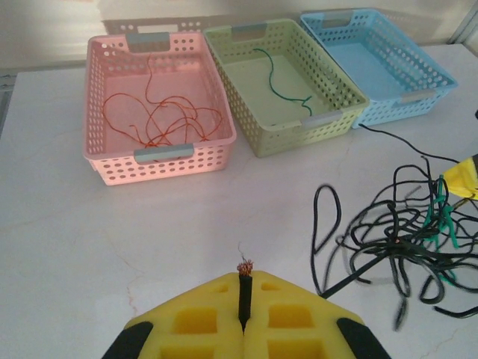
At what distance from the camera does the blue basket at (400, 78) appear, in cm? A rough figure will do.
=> ~66 centimeters
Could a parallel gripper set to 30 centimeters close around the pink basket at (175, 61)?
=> yes
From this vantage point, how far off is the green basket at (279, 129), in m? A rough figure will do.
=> ~0.44 meters
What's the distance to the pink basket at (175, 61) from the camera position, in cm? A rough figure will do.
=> ~60 centimeters
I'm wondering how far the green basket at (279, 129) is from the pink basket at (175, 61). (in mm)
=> ~295 millimeters
